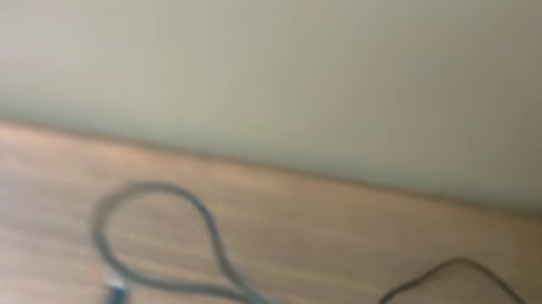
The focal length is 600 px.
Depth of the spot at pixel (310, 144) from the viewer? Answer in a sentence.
Judging by eye, the spot at pixel (310, 144) is 55.8 cm from the camera.
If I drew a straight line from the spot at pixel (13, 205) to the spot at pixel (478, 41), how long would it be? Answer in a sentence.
The spot at pixel (13, 205) and the spot at pixel (478, 41) are 38.8 cm apart.
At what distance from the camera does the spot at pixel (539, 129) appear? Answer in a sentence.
The range from the camera to the spot at pixel (539, 129) is 51.6 cm.
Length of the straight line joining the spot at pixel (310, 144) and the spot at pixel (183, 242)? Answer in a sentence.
The direct distance between the spot at pixel (310, 144) and the spot at pixel (183, 242) works out to 14.5 cm.
